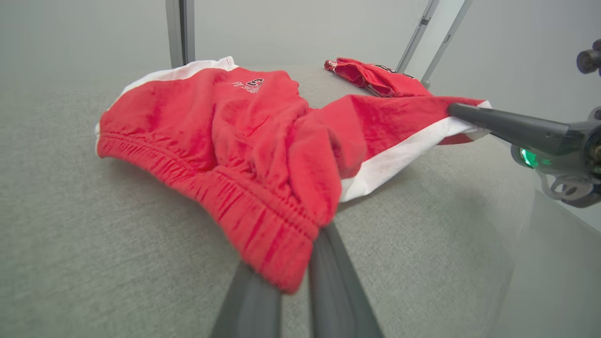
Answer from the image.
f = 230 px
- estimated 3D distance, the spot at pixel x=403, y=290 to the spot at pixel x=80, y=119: 322 millimeters
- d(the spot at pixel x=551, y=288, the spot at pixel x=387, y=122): 232 millimeters
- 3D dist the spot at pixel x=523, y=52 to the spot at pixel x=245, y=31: 1126 millimeters
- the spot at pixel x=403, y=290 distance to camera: 171 millimeters
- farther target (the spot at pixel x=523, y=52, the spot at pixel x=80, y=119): the spot at pixel x=523, y=52
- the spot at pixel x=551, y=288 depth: 210 millimeters
